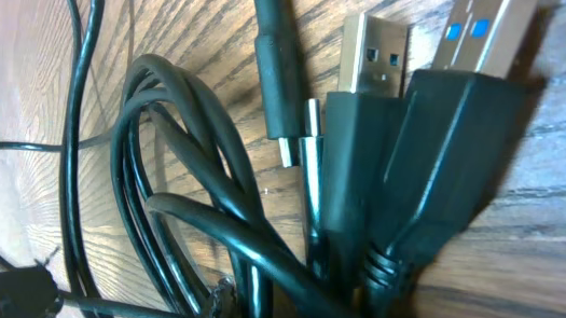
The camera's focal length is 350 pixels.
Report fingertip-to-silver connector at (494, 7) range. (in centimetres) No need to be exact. 8 cm
